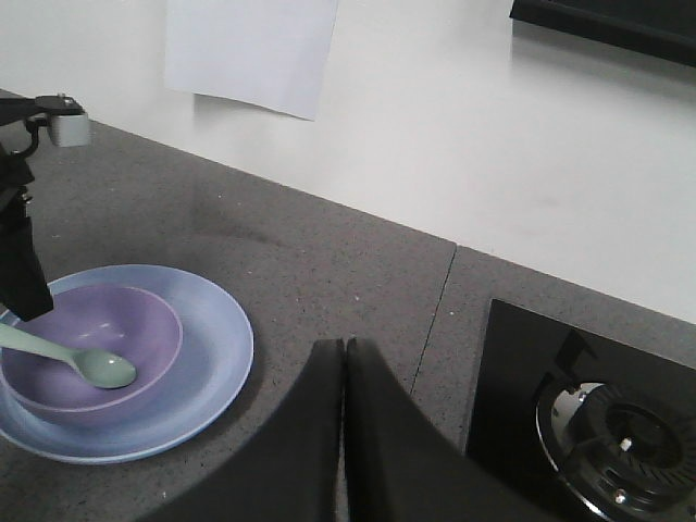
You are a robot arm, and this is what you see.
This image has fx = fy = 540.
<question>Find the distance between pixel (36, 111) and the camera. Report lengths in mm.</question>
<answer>348 millimetres</answer>
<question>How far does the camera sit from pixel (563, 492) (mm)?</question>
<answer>439 millimetres</answer>
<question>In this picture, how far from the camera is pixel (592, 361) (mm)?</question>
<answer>555 millimetres</answer>
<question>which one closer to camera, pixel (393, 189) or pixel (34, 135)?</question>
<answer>pixel (34, 135)</answer>
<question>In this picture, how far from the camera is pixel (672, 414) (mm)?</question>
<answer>486 millimetres</answer>
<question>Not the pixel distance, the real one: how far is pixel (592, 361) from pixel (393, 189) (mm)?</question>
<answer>318 millimetres</answer>
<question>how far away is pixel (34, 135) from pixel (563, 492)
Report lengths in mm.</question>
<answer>475 millimetres</answer>
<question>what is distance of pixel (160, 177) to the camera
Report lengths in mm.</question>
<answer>734 millimetres</answer>
